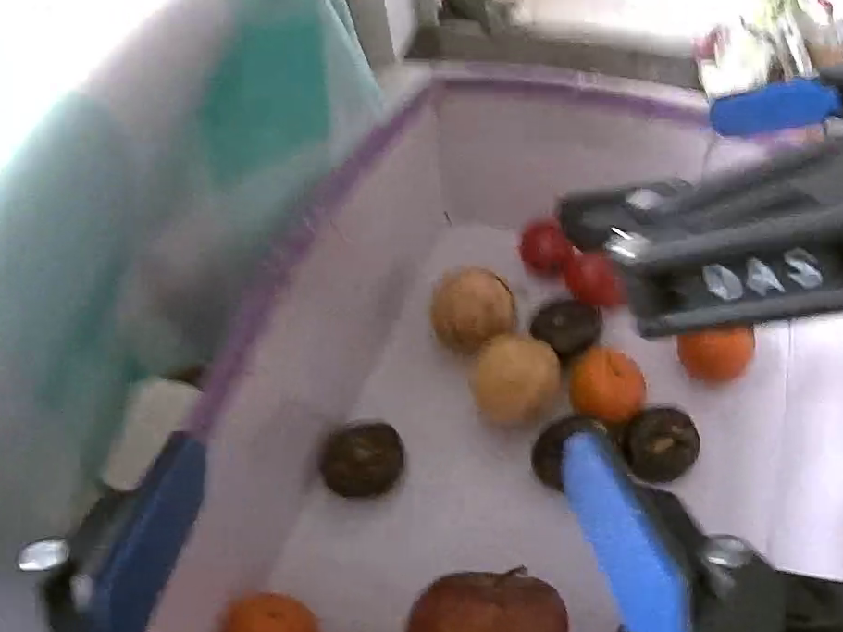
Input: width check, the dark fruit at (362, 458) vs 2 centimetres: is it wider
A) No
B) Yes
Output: B
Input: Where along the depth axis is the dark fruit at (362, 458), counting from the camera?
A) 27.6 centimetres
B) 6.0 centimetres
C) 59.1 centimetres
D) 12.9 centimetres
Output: A
